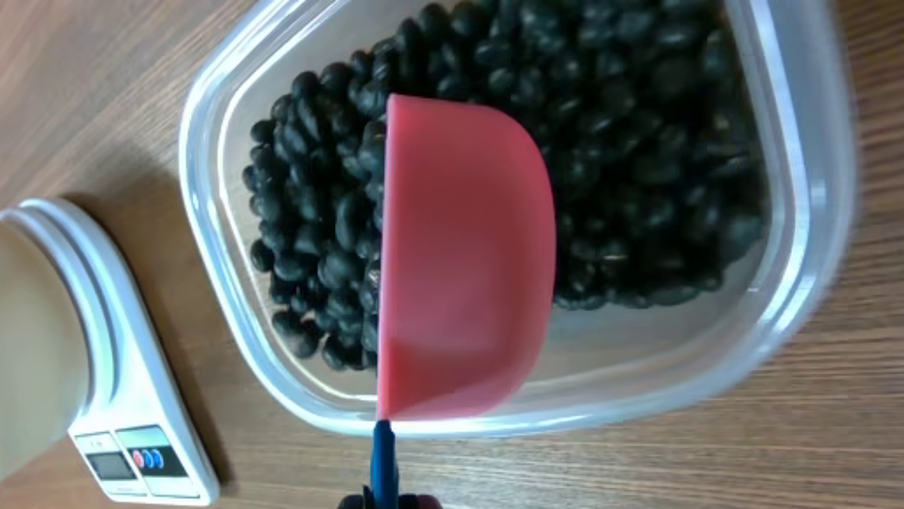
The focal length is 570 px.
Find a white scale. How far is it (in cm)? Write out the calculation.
Position in the image: (130, 430)
Edge pixels: (35, 198), (162, 503)
Apparent size = sqrt((162 - 35)^2 + (503 - 198)^2) = 330 px
Physical size: about 21.5 cm
Distance = focal length * physical size / apparent size = 570 * 21.5 / 330 = 37.1 cm
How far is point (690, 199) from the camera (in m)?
0.128
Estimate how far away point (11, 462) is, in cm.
30.1
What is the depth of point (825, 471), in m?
0.164
